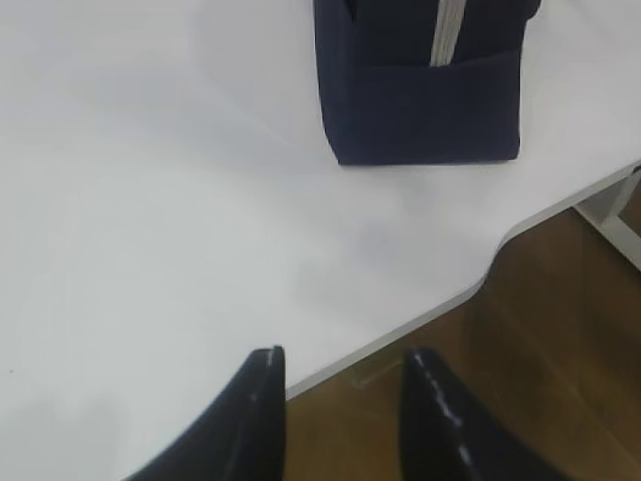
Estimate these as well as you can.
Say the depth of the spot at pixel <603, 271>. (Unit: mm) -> I'd say 1366mm.
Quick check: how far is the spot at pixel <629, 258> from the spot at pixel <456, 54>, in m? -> They're about 1.127m apart.
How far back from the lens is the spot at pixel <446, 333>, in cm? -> Roughly 129.3cm from the viewpoint.
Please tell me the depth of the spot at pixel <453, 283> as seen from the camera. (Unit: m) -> Estimated at 0.406m.
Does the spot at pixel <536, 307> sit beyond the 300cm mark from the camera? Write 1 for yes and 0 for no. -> 0
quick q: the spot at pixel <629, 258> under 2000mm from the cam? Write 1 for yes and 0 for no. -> 1
